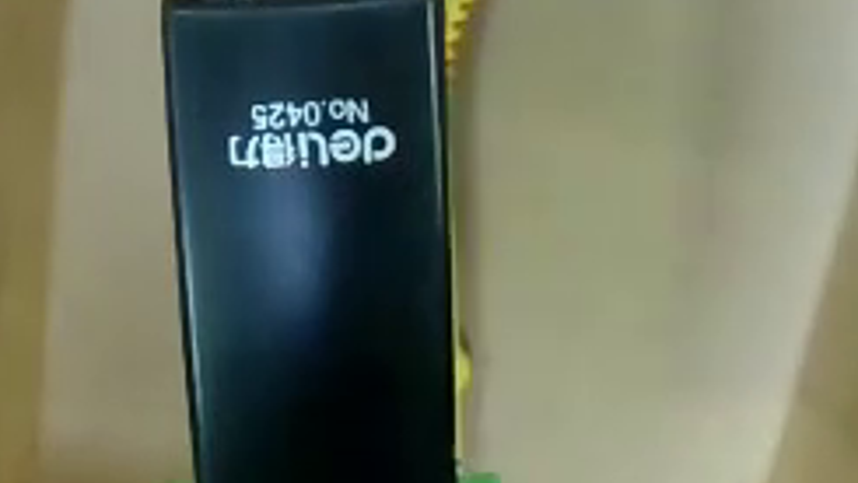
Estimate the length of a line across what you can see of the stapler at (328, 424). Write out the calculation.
Real size ≈ 2.5 cm
Opposite edges: (190, 429), (453, 420)
Size in pixels = √((453 - 190)² + (429 - 420)²) = 263 px
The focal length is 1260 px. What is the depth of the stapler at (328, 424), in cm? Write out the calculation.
Distance from the camera = focal length · real size / size in pixels = 1260 · 2.5 / 263 = 12.0 cm
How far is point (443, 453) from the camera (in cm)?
11.9
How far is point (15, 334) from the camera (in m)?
0.27
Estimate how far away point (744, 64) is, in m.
0.26
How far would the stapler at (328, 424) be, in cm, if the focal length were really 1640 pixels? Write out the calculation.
Distance from the camera = focal length · real size / size in pixels = 1640 · 2.5 / 263 = 15.6 cm
